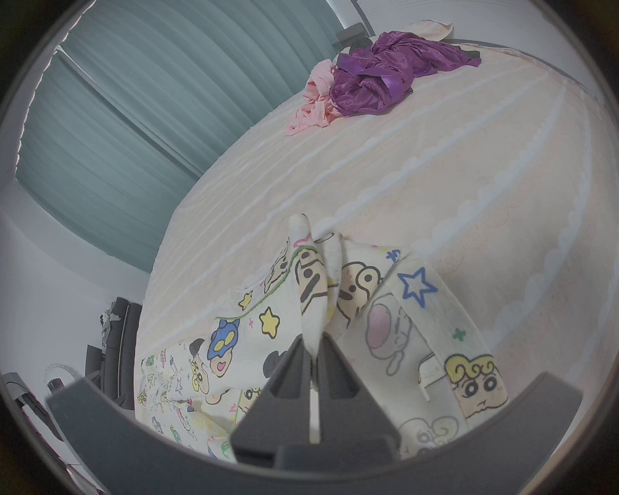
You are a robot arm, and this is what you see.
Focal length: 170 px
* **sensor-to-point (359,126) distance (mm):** 230
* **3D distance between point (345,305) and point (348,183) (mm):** 135
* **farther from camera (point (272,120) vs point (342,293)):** point (272,120)
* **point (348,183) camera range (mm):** 182
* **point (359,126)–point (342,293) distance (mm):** 267
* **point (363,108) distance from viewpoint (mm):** 231
